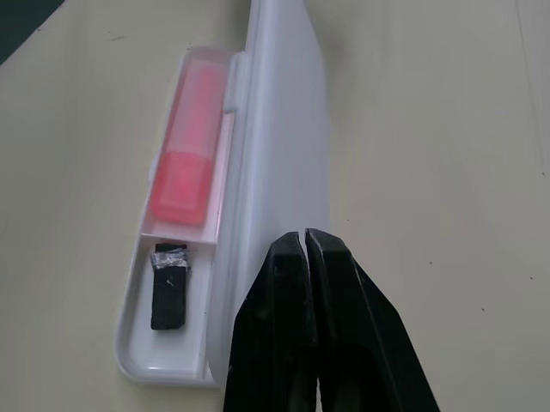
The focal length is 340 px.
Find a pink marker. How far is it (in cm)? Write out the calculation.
Position in the image: (180, 195)
Endpoints: (166, 136), (215, 145)
Apparent size = sqrt((215 - 166)^2 + (145 - 136)^2) = 50 px
Physical size: about 2.7 cm
Distance = focal length * physical size / apparent size = 340 * 2.7 / 50 = 18.4 cm
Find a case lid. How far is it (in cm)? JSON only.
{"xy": [278, 175], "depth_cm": 11.4}
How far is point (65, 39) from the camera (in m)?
0.206
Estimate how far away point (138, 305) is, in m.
0.154
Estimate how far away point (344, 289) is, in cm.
6.6
